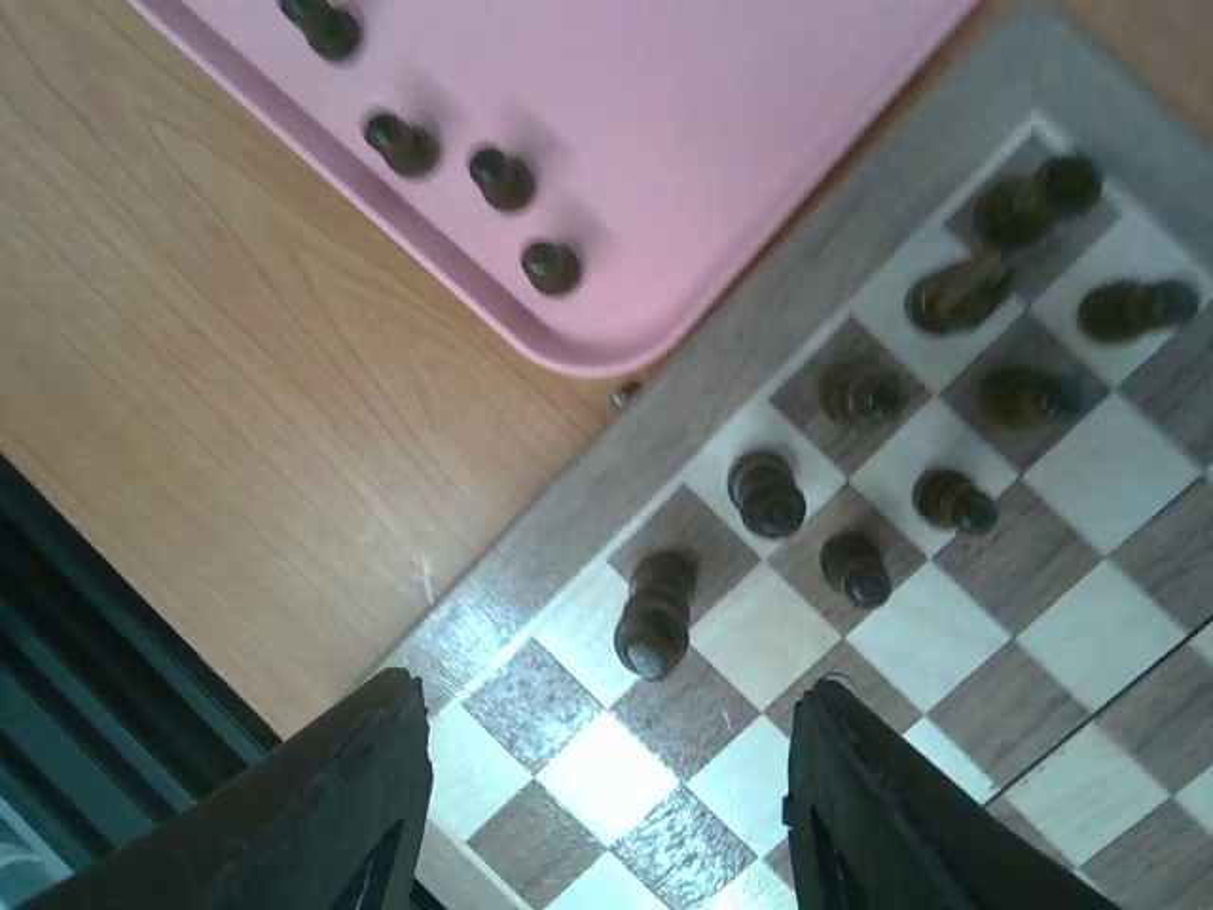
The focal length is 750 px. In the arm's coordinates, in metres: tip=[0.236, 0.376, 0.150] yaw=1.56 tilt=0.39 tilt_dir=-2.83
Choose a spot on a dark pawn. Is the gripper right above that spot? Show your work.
Dark pawn: at (654, 624)
Spot straight below the gripper: (661, 573)
Offset right in the image ≈ 0.000 m
Offset up in the image ≈ -0.006 m
Image right, in the arm's axes = (cos(yaw), sin(yaw)) = (cos(1.56), sin(1.56)) = (0.011, 1.000)
Image up, in the arm's axes = (-sin(yaw), cos(yaw)) = (-1.000, 0.011)
Move = offset right × image right + offset up × image up = 0.000 × (0.011, 1.000) + (-0.006) × (-1.000, 0.011) = (0.006, 0.000) m
Goal = tip + move = (0.236, 0.376) + (0.006, 0.000) = (0.242, 0.376) m
Length of the move = √(0.006² + 0.000²) = 0.006 m
Lined up (within 0.02 m)? 0.006 < 0.02, so yes
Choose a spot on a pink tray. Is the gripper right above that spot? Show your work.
Pink tray: at (675, 124)
Spot straight below the gripper: (661, 573)
Offset right in the image ≈ -0.001 m
Offset up in the image ≈ 0.119 m
Image right, in the arm's axes = (cos(yaw), sin(yaw)) = (cos(1.56), sin(1.56)) = (0.011, 1.000)
Image up, in the arm's axes = (-sin(yaw), cos(yaw)) = (-1.000, 0.011)
Move = offset right × image right + offset up × image up = -0.001 × (0.011, 1.000) + 0.119 × (-1.000, 0.011) = (-0.119, 0.000) m
Goal = tip + move = (0.236, 0.376) + (-0.119, 0.000) = (0.117, 0.376) m
Length of the move = √((-0.119)² + 0.000²) = 0.119 m
Lined up (within 0.02 m)? 0.119 ≥ 0.02, so no
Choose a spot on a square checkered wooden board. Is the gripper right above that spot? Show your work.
Square checkered wooden board: at (1037, 653)
Spot straight below the gripper: (661, 573)
Offset right in the image ≈ 0.096 m
Offset up in the image ≈ -0.024 m
Image right, in the arm's axes = (cos(yaw), sin(yaw)) = (cos(1.56), sin(1.56)) = (0.011, 1.000)
Image up, in the arm's axes = (-sin(yaw), cos(yaw)) = (-1.000, 0.011)
Move = offset right × image right + offset up × image up = 0.096 × (0.011, 1.000) + (-0.024) × (-1.000, 0.011) = (0.025, 0.096) m
Goal = tip + move = (0.236, 0.376) + (0.025, 0.096) = (0.261, 0.472) m
Length of the move = √(0.025² + 0.096²) = 0.099 m
Lined up (within 0.02 m)? 0.099 ≥ 0.02, so no
